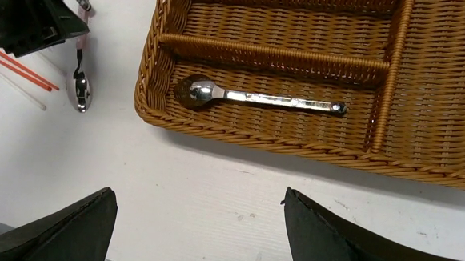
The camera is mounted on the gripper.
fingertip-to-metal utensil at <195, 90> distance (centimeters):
26.6
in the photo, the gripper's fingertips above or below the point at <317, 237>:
above
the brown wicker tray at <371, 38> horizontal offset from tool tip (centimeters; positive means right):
18.5
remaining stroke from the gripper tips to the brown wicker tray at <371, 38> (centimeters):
24.9
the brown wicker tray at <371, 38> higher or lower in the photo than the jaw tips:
higher
